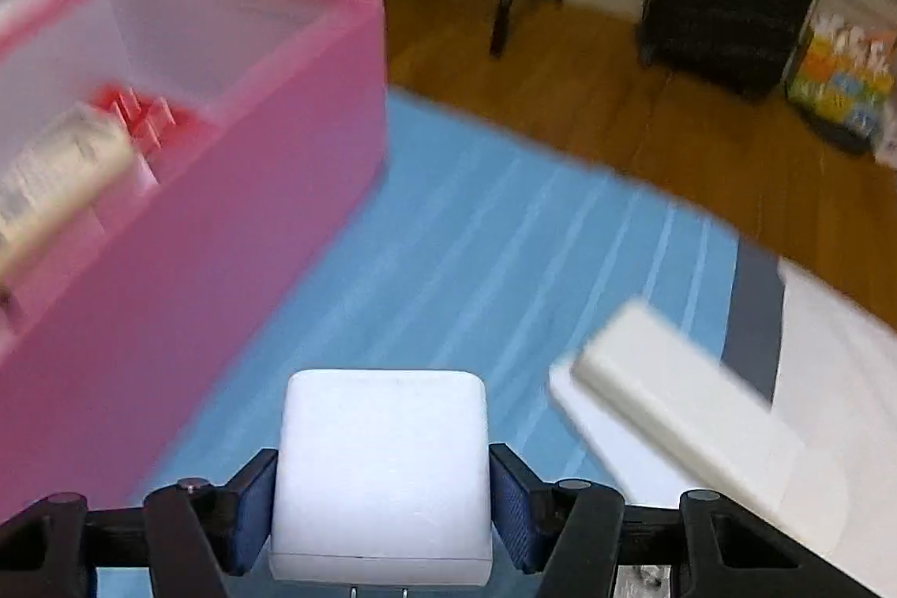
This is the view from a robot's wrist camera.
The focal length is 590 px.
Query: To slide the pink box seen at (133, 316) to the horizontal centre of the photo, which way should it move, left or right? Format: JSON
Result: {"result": "right"}
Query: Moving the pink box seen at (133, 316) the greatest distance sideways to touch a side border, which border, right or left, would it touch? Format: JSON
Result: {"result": "right"}
